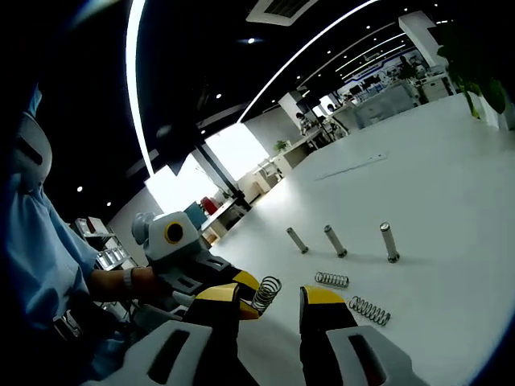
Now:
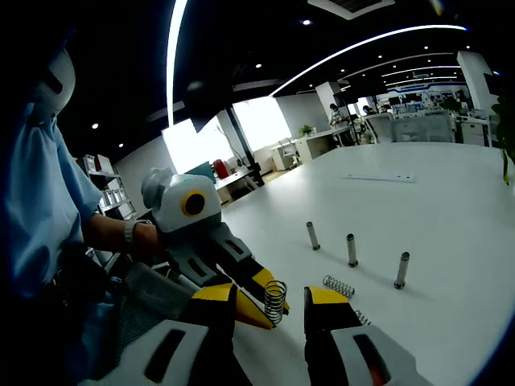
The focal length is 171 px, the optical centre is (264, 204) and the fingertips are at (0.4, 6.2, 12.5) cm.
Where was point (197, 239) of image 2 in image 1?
[183, 262]
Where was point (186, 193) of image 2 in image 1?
[165, 225]
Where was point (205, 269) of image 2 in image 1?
[193, 282]
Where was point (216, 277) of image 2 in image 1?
[202, 286]
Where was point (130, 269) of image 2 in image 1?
[137, 311]
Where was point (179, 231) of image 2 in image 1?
[167, 257]
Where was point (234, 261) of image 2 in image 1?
[216, 271]
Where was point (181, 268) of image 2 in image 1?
[173, 286]
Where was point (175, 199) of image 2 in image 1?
[158, 232]
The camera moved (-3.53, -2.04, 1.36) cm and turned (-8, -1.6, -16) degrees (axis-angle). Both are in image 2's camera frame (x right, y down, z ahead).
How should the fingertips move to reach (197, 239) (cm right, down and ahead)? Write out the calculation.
In image 1: (183, 262)
Lens distortion: too large to triangulate
Depth ≈ 18.4 cm
Right of the camera ≈ -7.8 cm
Down from the camera ≈ 4.0 cm
From the fingertips = (right, down, depth) − fingertips = (-7.8, 4.0, 18.4) − (0.4, 6.2, 12.5) = (-8.2, -2.2, 5.9) cm
Between the fingers? no
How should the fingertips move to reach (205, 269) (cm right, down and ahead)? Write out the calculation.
In image 1: (193, 282)
Lens distortion: too large to triangulate
Depth ≈ 14.7 cm
Right of the camera ≈ -5.6 cm
Down from the camera ≈ 6.2 cm
From the fingertips = (right, down, depth) − fingertips = (-5.6, 6.2, 14.7) − (0.4, 6.2, 12.5) = (-6.0, 0.0, 2.2) cm
Between the fingers? no
